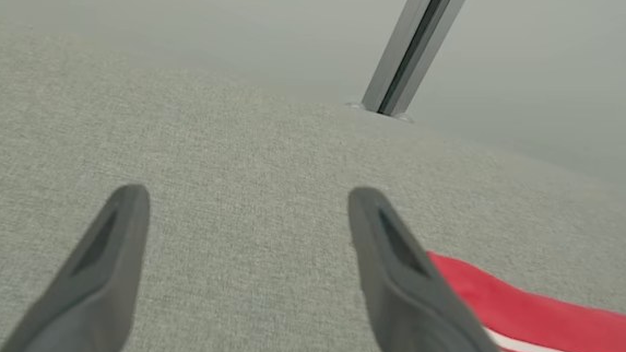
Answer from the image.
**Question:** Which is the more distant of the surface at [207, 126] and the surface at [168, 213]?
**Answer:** the surface at [207, 126]

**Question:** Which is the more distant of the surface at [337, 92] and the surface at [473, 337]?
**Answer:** the surface at [337, 92]

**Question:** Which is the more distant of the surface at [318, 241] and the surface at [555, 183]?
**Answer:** the surface at [555, 183]

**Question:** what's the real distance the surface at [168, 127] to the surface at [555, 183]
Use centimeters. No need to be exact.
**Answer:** approx. 31 centimetres

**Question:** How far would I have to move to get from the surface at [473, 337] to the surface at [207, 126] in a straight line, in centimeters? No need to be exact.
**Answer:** approx. 30 centimetres

